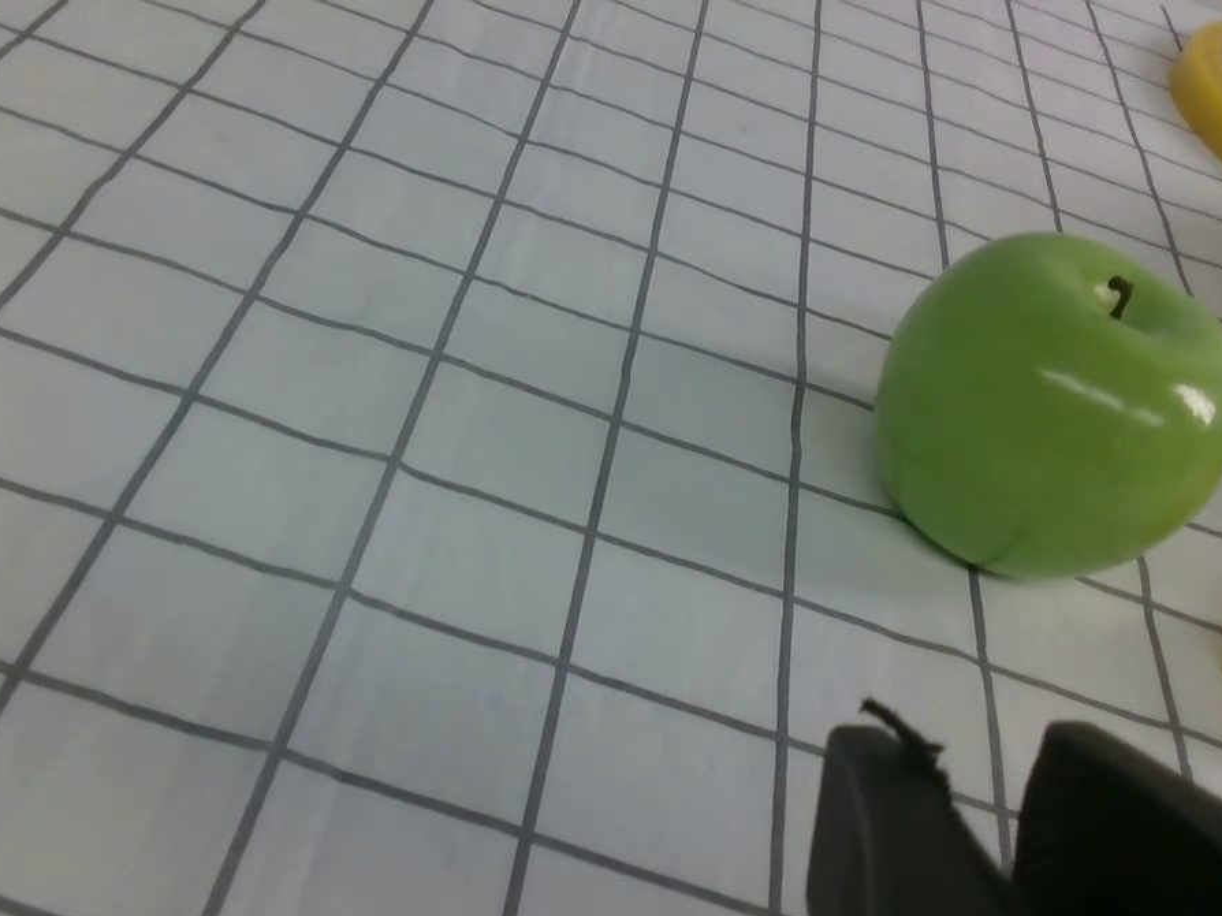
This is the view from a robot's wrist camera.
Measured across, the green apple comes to 7.5 centimeters.
